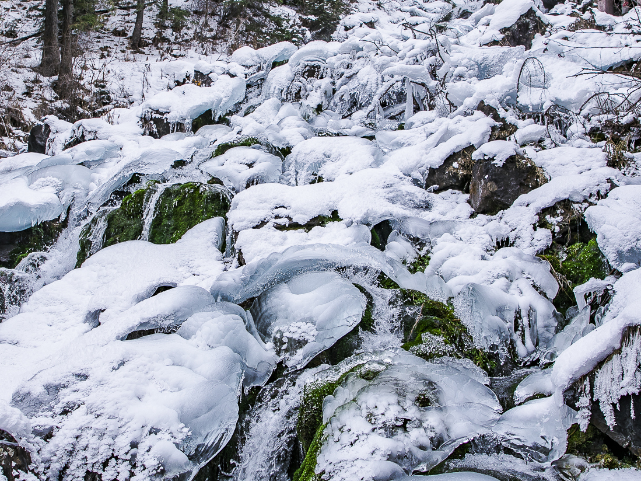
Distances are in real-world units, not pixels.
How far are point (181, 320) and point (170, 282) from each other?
806 millimetres

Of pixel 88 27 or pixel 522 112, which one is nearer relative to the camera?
pixel 522 112

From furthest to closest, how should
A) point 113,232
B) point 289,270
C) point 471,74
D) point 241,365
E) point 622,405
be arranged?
point 471,74, point 113,232, point 289,270, point 241,365, point 622,405

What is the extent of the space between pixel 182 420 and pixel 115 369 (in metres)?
0.70

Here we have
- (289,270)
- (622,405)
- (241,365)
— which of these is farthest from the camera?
(289,270)

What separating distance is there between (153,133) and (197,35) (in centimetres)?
749

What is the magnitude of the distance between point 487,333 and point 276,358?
5.32 feet

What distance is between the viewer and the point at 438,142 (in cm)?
663

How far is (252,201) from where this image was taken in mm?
6006

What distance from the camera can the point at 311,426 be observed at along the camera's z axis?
3808mm

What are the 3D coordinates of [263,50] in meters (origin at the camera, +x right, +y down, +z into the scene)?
(-1.17, -3.84, 11.28)

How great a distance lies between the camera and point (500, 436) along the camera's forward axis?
11.9 feet

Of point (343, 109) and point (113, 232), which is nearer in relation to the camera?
point (113, 232)

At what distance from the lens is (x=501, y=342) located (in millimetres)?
4535

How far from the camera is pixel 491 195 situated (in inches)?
222

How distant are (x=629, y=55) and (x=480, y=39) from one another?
3.50m

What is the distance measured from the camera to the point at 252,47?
541 inches

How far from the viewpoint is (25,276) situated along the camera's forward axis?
615 cm

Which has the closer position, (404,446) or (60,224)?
(404,446)

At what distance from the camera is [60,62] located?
12161 mm

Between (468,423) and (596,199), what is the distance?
2.57 meters

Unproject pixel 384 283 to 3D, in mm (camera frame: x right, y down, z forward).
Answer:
(532, 362, 5019)

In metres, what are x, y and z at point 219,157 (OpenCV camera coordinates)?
(-1.31, -1.07, 7.23)
